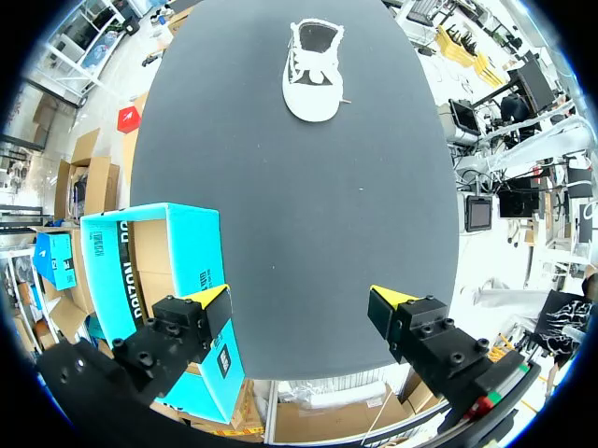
point [285, 81] z distance from camera:
11.9 inches.
distance camera to point [325, 330]:
12.6 inches.
distance from camera to point [291, 134]:
12.4 inches.
point [229, 271] distance from lens:
12.3 inches.
point [328, 310] depth from viewpoint:
12.6 inches.
camera range to point [321, 305]:
12.5 inches.
line length point [325, 330] to point [285, 81]:
18.4 inches.
